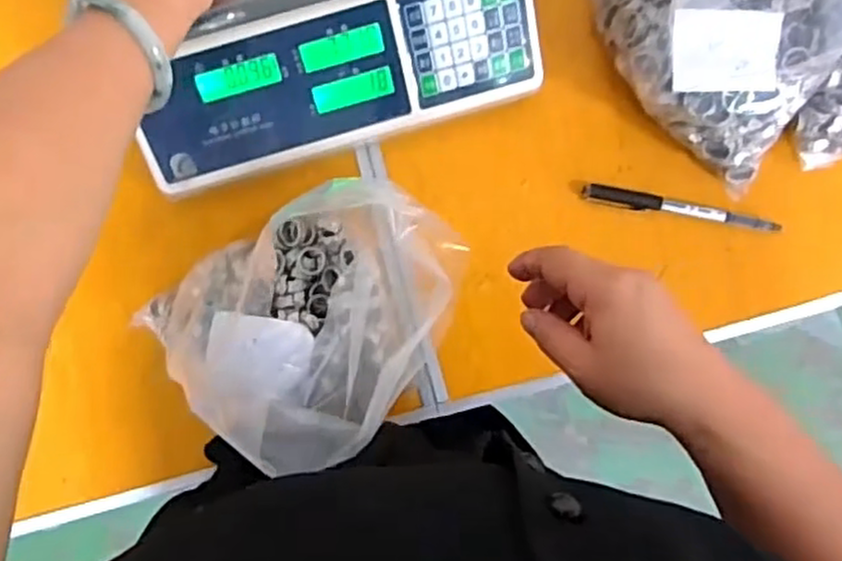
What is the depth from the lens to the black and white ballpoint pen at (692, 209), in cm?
55.3
